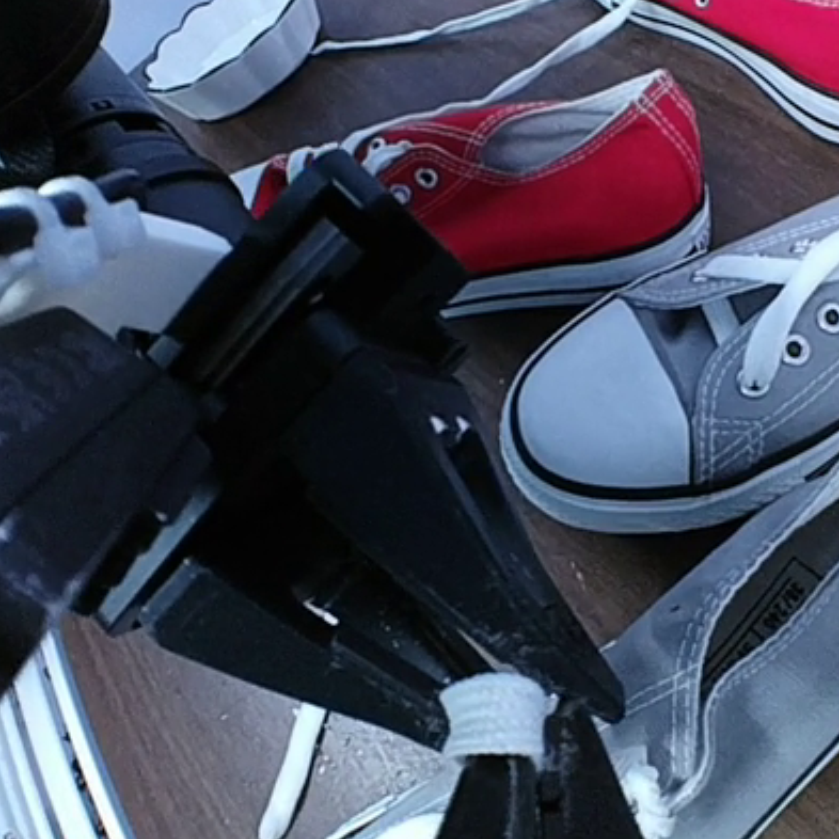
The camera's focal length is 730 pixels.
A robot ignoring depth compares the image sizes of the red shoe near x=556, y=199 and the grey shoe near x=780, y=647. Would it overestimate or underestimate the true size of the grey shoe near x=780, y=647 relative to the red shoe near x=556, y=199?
overestimate
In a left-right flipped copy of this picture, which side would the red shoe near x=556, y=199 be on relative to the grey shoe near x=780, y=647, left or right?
right
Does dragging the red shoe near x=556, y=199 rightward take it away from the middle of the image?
yes
